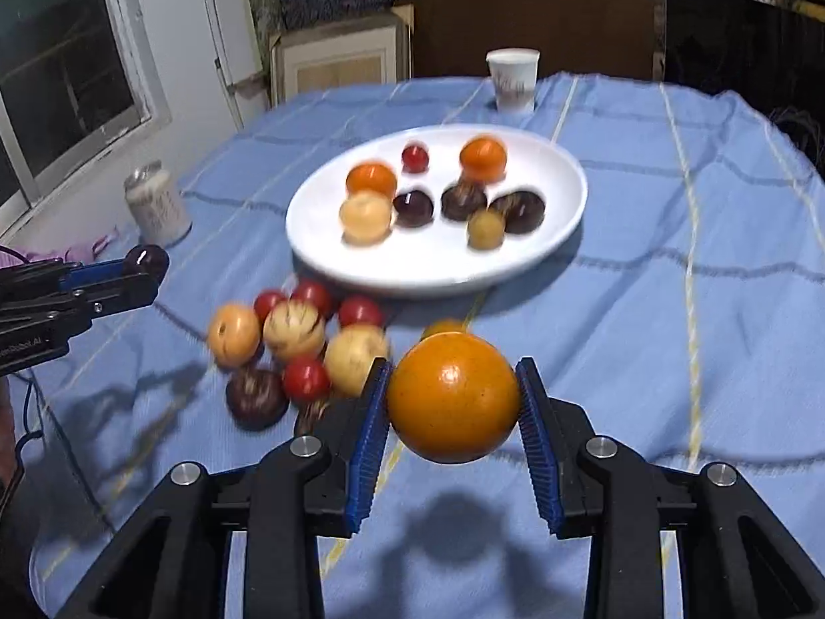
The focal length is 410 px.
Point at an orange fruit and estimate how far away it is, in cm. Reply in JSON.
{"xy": [453, 395], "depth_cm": 9.9}
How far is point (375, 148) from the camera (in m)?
0.427
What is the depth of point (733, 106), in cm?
50.2
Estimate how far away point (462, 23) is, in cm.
123.7
